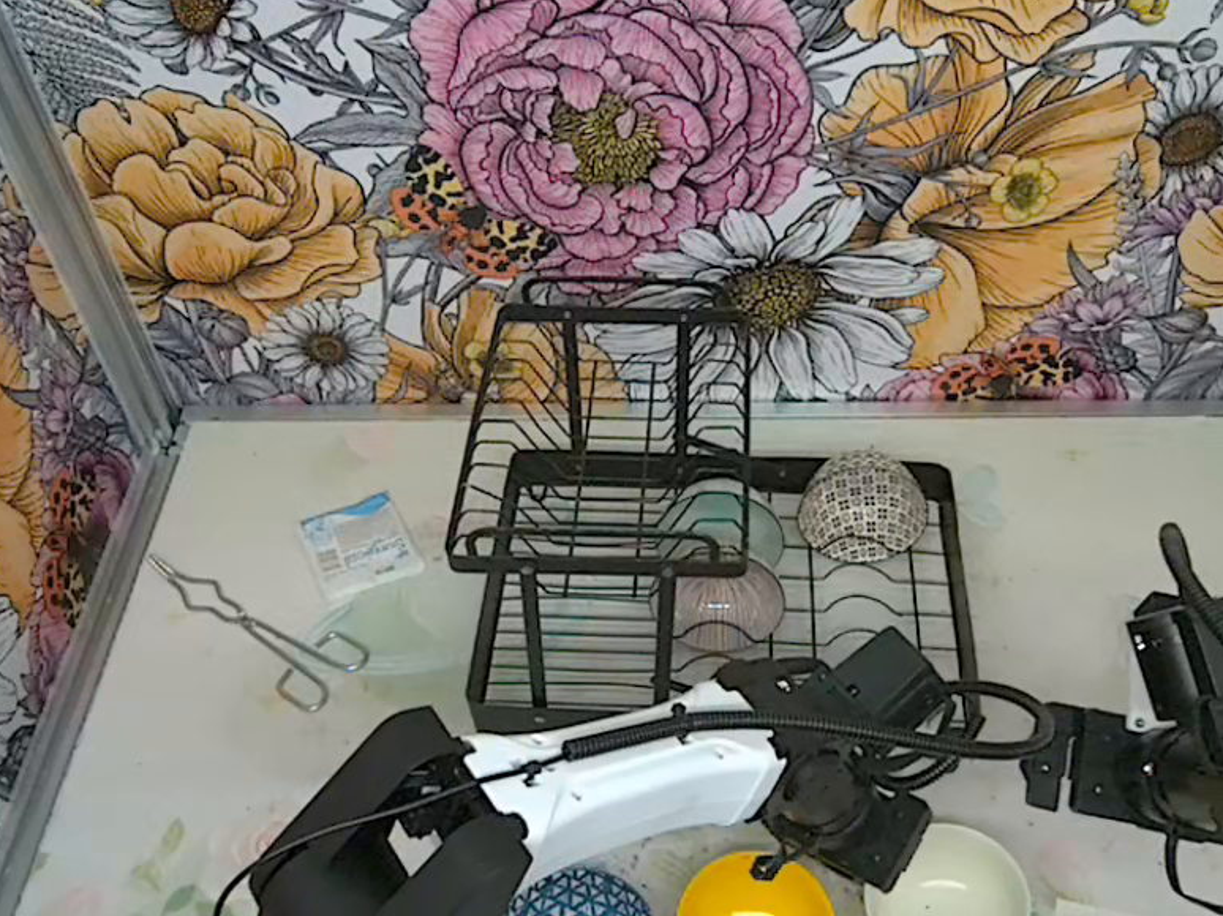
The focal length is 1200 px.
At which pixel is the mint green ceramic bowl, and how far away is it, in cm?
(726, 520), 81.8 cm
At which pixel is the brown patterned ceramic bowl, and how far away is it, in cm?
(858, 506), 112.0 cm
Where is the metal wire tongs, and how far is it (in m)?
(304, 664), 1.048 m
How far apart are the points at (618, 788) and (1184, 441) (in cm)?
89.2
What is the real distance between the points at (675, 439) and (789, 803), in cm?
49.0
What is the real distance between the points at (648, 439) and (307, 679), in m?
0.37
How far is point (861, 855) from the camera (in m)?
0.78
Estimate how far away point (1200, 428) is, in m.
1.24
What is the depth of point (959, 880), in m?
0.88
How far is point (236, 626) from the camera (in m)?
1.07
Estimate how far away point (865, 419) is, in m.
1.28
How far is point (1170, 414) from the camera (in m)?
1.26
